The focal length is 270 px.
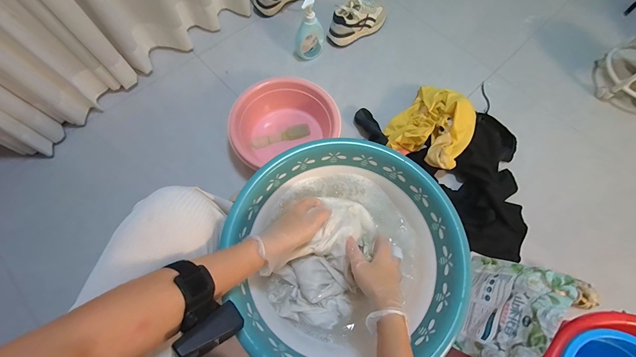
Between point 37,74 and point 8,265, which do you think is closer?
point 37,74

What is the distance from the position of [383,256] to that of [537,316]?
333 mm

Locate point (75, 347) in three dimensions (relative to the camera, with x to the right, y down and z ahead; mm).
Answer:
(-195, 136, 221)

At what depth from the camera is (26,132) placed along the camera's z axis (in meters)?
0.773

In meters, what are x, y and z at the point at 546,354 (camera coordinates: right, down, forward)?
(0.383, 0.295, 0.459)

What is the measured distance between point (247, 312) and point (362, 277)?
0.172 metres

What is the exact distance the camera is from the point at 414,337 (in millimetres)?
408

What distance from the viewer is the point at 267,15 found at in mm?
1092

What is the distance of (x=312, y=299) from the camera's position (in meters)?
0.449

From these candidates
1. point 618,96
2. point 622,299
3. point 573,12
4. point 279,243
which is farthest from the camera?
point 573,12

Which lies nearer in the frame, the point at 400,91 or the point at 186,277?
the point at 186,277

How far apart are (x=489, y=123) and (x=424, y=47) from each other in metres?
0.571

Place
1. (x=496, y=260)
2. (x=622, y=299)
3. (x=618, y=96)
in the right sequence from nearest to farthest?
1. (x=496, y=260)
2. (x=622, y=299)
3. (x=618, y=96)

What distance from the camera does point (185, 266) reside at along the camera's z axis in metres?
0.313

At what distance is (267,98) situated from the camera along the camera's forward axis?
85.8cm

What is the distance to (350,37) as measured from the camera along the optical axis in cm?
103.9

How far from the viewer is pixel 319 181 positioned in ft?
1.744

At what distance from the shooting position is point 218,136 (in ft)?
3.649

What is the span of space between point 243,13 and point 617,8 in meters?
1.627

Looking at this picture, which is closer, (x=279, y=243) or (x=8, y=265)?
(x=279, y=243)

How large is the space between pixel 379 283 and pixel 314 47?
0.876 m

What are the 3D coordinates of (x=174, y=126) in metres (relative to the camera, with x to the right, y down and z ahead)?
(-0.542, -0.198, 1.037)

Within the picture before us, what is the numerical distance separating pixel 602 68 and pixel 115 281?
1.604 metres
